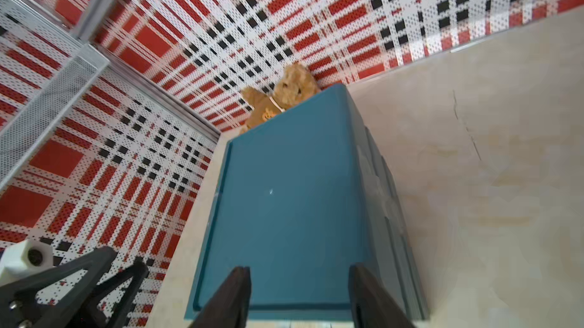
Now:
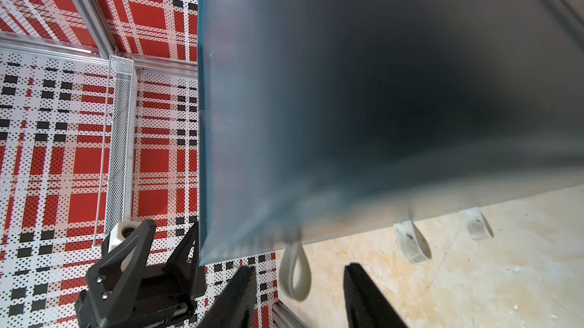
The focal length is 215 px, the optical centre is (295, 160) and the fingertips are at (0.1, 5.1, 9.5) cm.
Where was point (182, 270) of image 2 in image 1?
[95, 318]
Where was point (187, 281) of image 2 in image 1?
out of view
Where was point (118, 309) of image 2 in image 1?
out of view
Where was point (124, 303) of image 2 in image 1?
out of view
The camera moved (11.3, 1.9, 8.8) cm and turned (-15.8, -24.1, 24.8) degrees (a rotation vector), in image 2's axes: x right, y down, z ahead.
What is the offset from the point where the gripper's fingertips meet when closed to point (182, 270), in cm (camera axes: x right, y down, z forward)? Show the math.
Same point in image 1: (95, 318)
Lens distortion: small
Corrected for the turn = (95, 318) rotated by (15.8, 24.1, -24.8) degrees = (280, 254)
Disparity in x = 280 - 182 = 98 px
Pixels from centre = 280 - 295 = -15 px
Depth = (focal length × move right - pixels from centre × move ahead) / disparity = (215 × 11.3 - (-15) × 8.8) / 98 = (2429.5 - (-132)) / 98 = 2561.5 / 98 = 26.1 cm
Right of the camera ≈ -13.8 cm
Down from the camera ≈ 12.6 cm
From the fingertips = (right, down, depth) - fingertips = (-13.8, 12.6, 26.1) - (0.1, 5.1, 9.5) = (-13.9, 7.5, 16.6) cm
Is that point where the fingertips would close? no
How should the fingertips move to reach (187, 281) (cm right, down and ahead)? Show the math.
Same point in image 1: out of view, so can't triangulate
Depth by eye ≈ 25.9 cm
Right of the camera ≈ -13.2 cm
Down from the camera ≈ 13.8 cm
From the fingertips = (right, down, depth) - fingertips = (-13.2, 13.8, 25.9) - (0.1, 5.1, 9.5) = (-13.3, 8.7, 16.4) cm
Is that point where the fingertips would close? no
